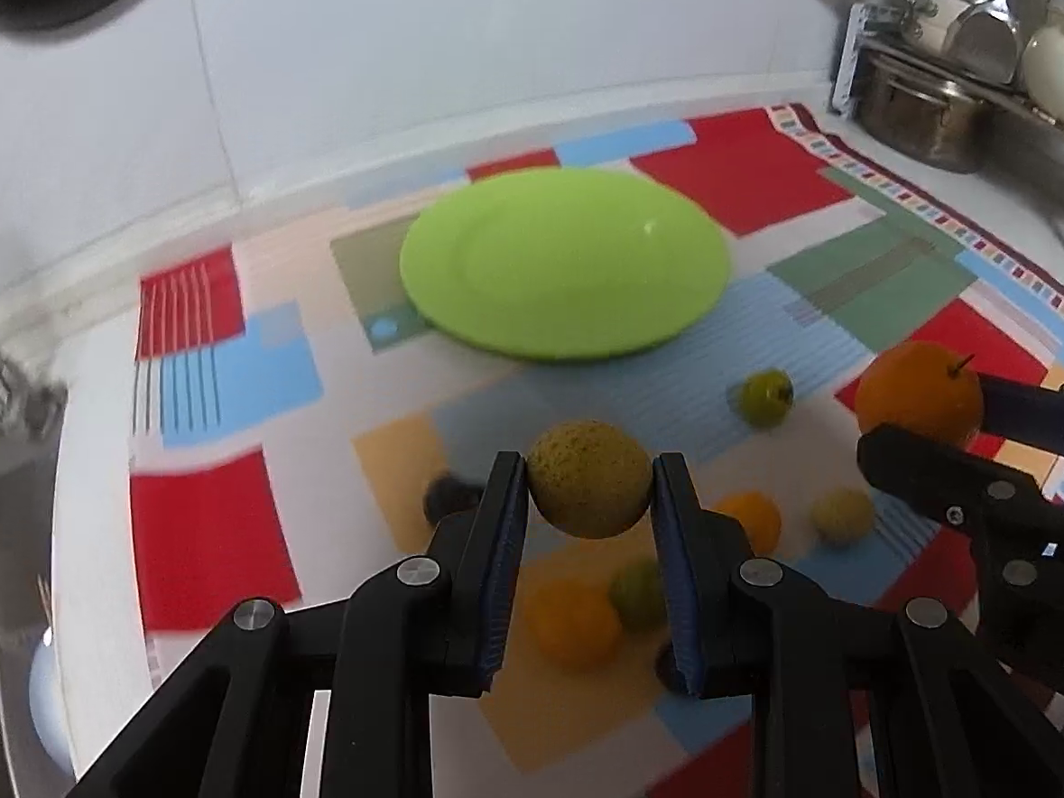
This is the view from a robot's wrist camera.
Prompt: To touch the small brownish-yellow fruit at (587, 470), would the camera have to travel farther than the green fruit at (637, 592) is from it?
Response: no

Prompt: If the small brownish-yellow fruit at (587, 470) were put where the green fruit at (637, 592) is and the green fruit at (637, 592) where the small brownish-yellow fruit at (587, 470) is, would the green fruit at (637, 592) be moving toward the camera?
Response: yes

